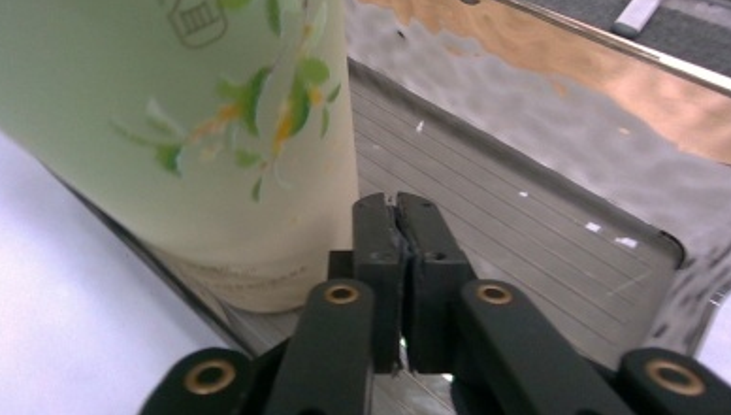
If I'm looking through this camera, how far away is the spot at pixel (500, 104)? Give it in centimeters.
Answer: Approx. 19.6 centimeters.
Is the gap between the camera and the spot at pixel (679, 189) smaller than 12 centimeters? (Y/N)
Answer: N.
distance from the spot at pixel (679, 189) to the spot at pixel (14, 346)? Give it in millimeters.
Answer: Approx. 289 millimeters.
